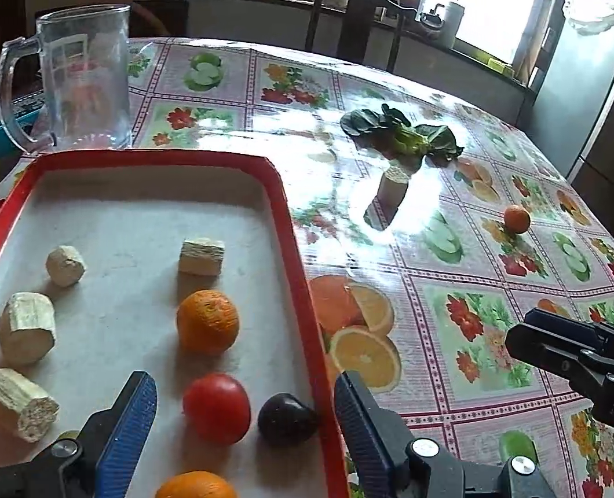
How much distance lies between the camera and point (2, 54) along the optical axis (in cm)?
16.4

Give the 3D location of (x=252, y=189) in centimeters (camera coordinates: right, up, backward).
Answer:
(-4.4, 5.0, -29.4)

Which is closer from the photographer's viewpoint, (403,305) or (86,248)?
(86,248)

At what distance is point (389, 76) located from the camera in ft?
1.849

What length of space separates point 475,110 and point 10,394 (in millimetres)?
779

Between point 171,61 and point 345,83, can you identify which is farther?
point 345,83

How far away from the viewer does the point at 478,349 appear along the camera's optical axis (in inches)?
9.59

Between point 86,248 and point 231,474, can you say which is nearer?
point 231,474

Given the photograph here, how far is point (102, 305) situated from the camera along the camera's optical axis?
0.186 m

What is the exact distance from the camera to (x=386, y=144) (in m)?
0.442

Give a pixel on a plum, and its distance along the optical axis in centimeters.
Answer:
(288,419), 15.1 centimeters

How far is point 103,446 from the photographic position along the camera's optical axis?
0.210 ft

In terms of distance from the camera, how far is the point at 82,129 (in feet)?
0.833

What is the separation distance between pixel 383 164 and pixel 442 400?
0.912 ft

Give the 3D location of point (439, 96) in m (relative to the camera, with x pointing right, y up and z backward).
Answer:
(0.255, 0.286, -0.594)

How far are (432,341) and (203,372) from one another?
6.19 inches

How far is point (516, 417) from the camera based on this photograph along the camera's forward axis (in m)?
0.207

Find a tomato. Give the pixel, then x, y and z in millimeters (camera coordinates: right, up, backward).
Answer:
(217, 408), at (-37, -69, -140)

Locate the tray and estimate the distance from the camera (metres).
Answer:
(309, 311), 0.193 metres

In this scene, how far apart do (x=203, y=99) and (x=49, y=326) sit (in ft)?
1.108
